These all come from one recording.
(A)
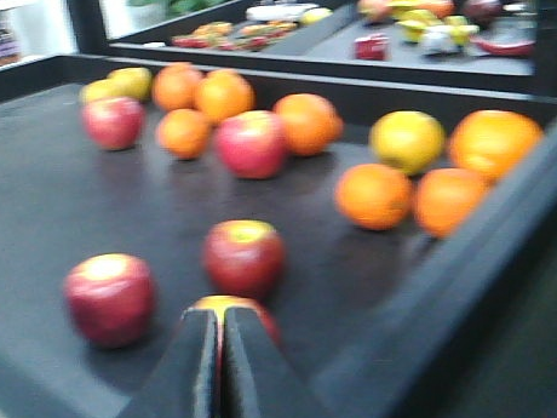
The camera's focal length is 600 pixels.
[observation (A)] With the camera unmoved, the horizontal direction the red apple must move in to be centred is right.
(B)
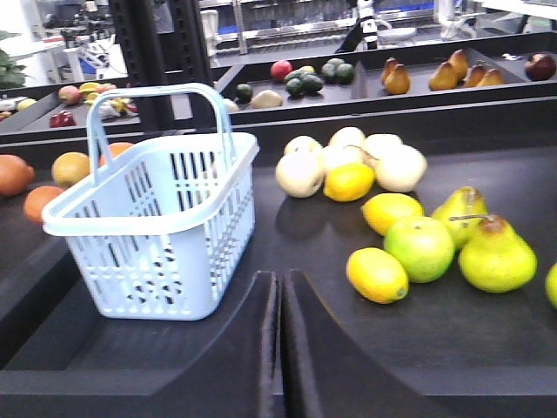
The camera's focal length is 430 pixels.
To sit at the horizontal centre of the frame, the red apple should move right.
